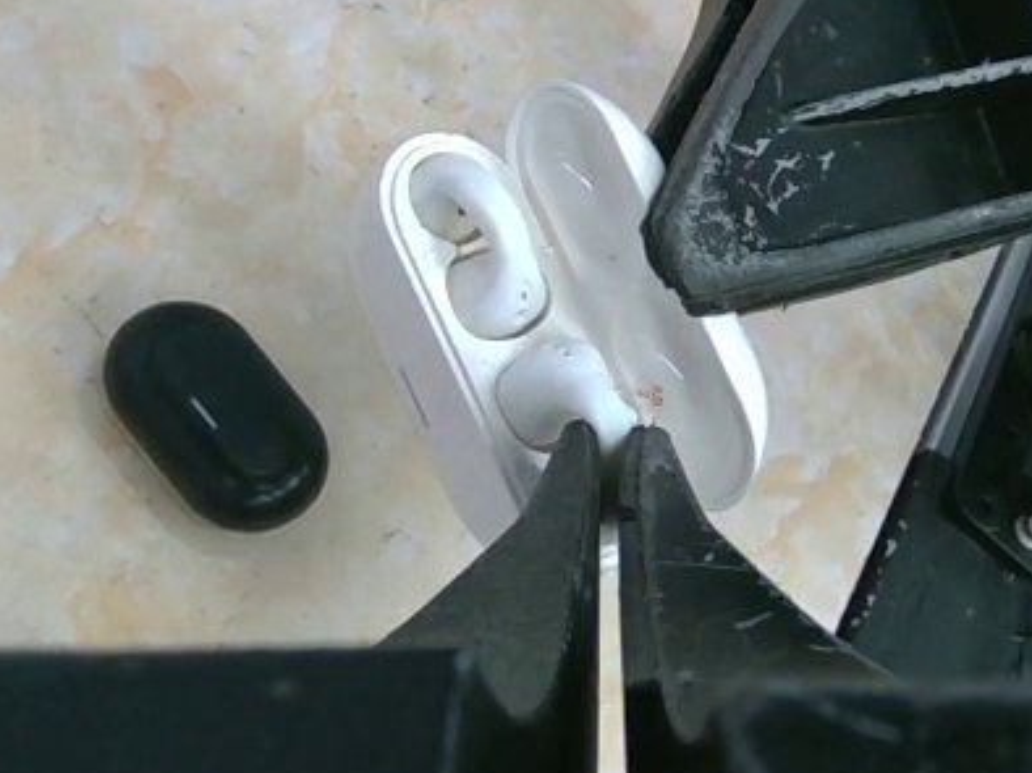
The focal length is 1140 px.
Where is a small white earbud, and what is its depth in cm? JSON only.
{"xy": [556, 386], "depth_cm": 15.4}
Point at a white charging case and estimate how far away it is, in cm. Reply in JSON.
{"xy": [580, 171], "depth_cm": 16.1}
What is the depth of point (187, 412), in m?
0.283
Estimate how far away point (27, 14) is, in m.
0.337
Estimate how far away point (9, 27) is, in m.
0.333
